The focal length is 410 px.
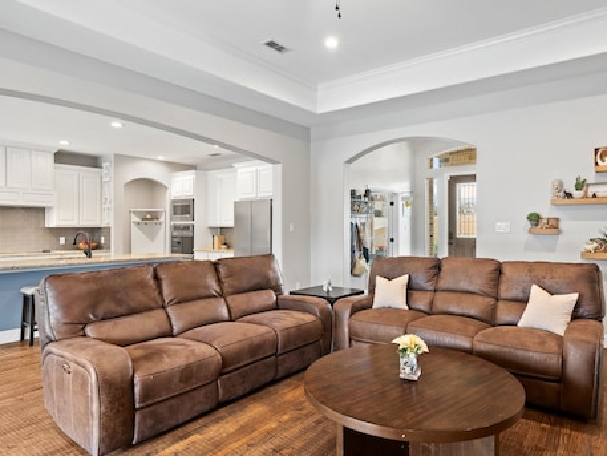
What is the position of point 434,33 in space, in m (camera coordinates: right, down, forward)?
(1.23, -1.80, 3.74)

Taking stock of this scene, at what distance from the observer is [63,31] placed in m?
3.26

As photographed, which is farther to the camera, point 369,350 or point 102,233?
point 102,233

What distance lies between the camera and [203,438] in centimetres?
252

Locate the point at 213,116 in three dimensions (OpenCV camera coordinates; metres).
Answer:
(-1.07, -1.33, 4.99)

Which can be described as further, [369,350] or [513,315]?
[513,315]

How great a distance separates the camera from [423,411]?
181 cm

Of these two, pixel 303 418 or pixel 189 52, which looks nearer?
pixel 303 418

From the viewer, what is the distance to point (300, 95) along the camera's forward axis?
505 cm

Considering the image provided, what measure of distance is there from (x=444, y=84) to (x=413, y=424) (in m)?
3.59

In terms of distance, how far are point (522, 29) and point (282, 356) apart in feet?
11.9

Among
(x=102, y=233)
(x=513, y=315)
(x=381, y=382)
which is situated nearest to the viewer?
(x=381, y=382)

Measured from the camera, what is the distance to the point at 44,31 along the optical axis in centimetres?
327

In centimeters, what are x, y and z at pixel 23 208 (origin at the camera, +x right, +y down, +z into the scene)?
(-479, -34, 737)

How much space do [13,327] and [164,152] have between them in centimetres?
383

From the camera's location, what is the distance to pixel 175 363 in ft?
8.53

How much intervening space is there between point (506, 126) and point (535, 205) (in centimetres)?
97

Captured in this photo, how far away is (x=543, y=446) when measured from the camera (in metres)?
2.25

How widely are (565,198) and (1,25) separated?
17.2ft

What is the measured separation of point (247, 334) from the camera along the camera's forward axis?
3.14 metres

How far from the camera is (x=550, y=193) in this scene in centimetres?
432

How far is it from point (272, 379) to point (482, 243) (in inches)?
120

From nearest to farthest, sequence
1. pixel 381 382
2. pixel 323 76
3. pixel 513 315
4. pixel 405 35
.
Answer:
pixel 381 382
pixel 513 315
pixel 405 35
pixel 323 76
